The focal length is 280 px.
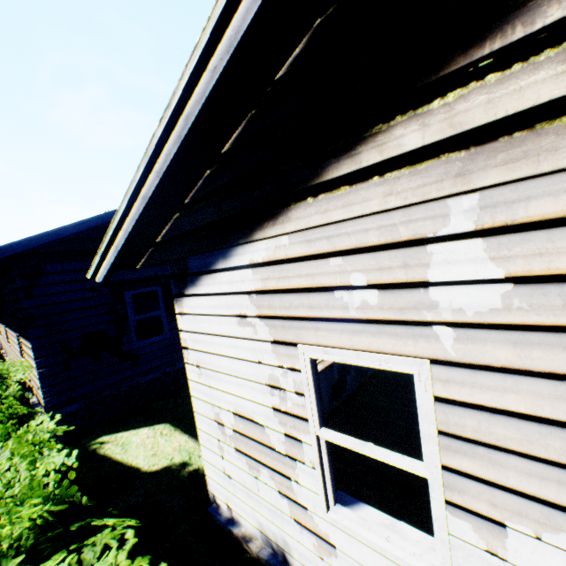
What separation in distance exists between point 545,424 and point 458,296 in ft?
2.39

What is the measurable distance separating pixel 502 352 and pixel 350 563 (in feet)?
7.64

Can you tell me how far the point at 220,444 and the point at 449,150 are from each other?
3832 millimetres

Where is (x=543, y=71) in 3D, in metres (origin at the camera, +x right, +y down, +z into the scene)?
(1.12, -0.91, 1.22)

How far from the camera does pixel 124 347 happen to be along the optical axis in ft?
25.4

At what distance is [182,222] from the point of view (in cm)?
334

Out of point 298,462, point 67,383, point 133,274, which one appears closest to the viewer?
point 298,462

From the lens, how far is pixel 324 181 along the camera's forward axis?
201cm

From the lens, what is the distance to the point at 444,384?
1690 millimetres

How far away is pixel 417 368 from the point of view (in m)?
1.77

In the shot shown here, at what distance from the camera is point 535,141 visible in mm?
1270

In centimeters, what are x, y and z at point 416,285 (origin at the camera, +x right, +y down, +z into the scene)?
(80, 1, 171)

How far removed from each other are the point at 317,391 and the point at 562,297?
5.65 ft

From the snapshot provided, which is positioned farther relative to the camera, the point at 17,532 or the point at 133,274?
the point at 133,274

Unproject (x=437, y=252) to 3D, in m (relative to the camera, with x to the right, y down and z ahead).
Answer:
(0.87, -0.17, 1.60)

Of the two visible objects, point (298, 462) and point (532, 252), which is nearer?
point (532, 252)

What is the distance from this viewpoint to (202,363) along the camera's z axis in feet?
11.7

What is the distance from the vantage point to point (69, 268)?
6.94m

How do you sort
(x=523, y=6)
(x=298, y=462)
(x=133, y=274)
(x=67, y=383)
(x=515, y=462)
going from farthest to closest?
1. (x=67, y=383)
2. (x=133, y=274)
3. (x=298, y=462)
4. (x=515, y=462)
5. (x=523, y=6)

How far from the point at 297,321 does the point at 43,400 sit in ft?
24.2

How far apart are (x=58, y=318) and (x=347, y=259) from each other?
7.56 metres

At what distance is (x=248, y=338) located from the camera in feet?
9.39

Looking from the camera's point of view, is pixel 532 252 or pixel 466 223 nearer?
pixel 532 252
